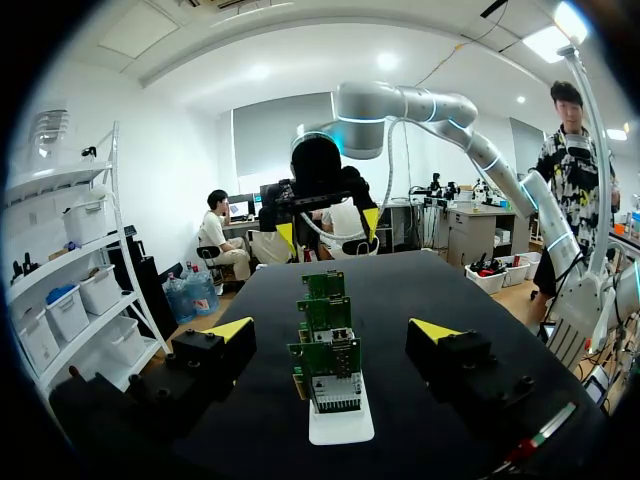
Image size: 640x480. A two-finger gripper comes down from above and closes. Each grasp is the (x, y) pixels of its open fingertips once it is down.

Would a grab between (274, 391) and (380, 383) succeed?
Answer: No

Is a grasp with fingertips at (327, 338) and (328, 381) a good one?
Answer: Yes

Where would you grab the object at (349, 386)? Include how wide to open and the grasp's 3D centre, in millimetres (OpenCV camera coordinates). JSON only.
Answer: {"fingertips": [[284, 359], [369, 352]], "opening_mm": 79, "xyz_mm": [-3, 103, 173]}

